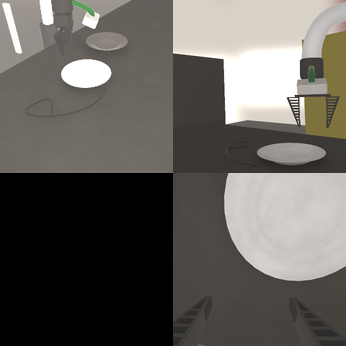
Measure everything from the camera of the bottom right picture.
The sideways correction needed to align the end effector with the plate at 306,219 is 5.8 cm right.
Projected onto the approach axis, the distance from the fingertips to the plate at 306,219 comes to 5.5 cm.
